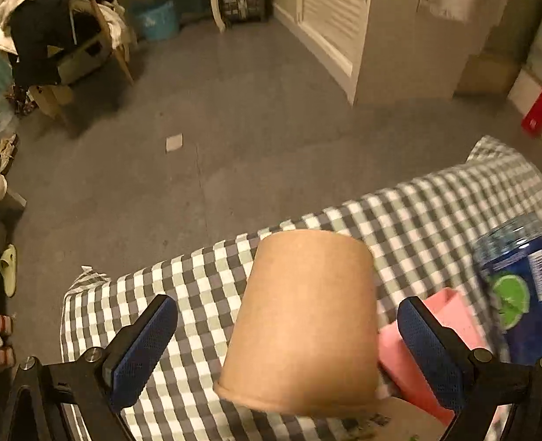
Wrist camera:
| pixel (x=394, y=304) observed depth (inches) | 7.0 |
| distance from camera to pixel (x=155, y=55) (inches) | 56.8 |
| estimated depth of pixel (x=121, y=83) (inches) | 51.8 |
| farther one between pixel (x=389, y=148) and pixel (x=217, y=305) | pixel (x=389, y=148) |
